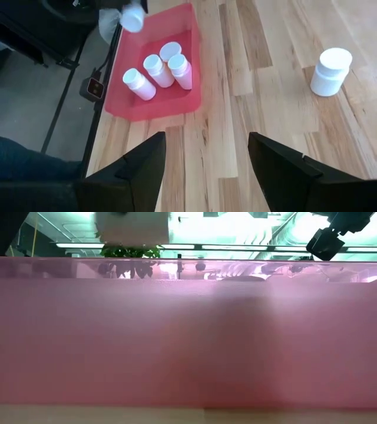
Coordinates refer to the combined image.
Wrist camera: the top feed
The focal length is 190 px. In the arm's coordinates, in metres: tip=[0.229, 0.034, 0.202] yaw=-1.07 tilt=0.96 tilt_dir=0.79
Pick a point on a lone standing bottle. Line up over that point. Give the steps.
Lone standing bottle: at (331, 70)
Spot straight below the gripper: (254, 187)
Gap right in the image: about 0.126 m
Gap up in the image: about 0.128 m
Image right, in the arm's axes = (cos(yaw), sin(yaw)) = (cos(-1.07), sin(-1.07)) = (0.480, -0.877)
Image up, in the arm's axes = (-sin(yaw), cos(yaw)) = (0.877, 0.480)
Move = gap right * image right + gap up * image up = 0.126 * (0.480, -0.877) + 0.128 * (0.877, 0.480) = (0.173, -0.049) m
New position = tip + move = (0.229, 0.034) + (0.173, -0.049) = (0.402, -0.015) m
Length of the move = sqrt(0.173^2 + (-0.049)^2) = 0.180 m
Lined up before moving (within 0.02 m)? 0.180 >= 0.02, so no
